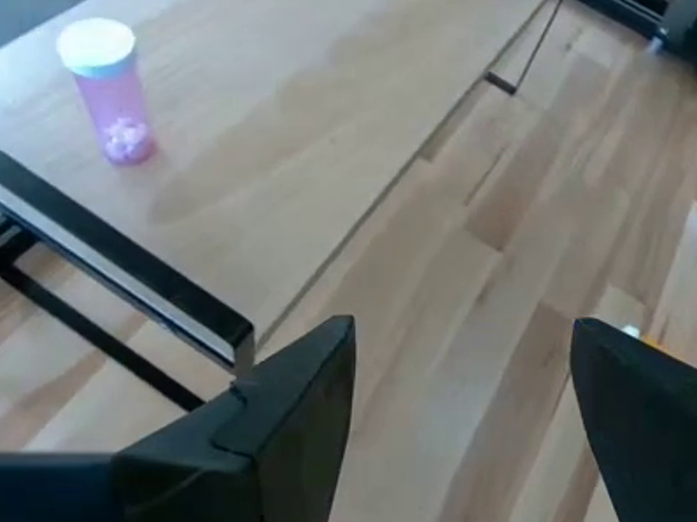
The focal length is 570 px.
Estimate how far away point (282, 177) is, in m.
0.28
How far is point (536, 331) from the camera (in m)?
0.44
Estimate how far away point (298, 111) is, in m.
0.30
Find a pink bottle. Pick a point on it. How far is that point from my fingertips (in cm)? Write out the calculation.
Where the fingertips would meet: pixel (474, 345), depth ≈ 11.0 cm
Pink bottle: pixel (97, 51), depth ≈ 21.0 cm
Forward = object depth - fingertip depth = 21.0 - 11.0 = 10.0 cm
Right of the fingertips ≈ -13.2 cm
Down from the fingertips ≈ -9.2 cm
Distance = √(forward² + right² + down²) = √(10.0² + (-13.2)² + (-9.2)²) = 18.9 cm
